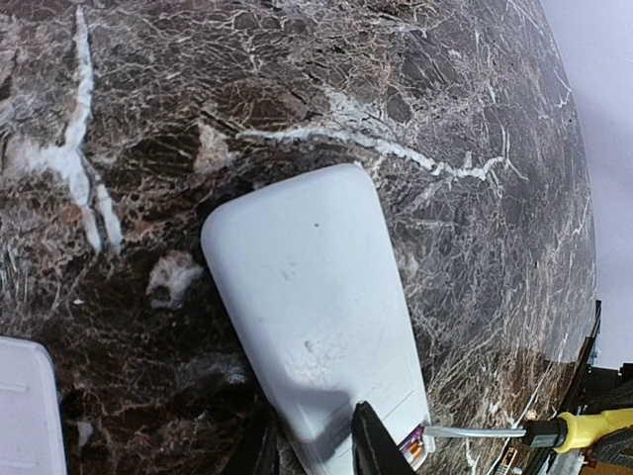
the surface at (351,241) distance from lens: 9.2 centimetres
sensor-to-surface at (194,32) distance: 8.6 centimetres
estimated depth of the surface at (255,186): 9.8 centimetres
the surface at (179,124) camera range: 8.5 centimetres
direct distance the surface at (255,186)–the surface at (198,340): 4.7 centimetres
sensor-to-surface at (180,327) distance: 8.5 centimetres
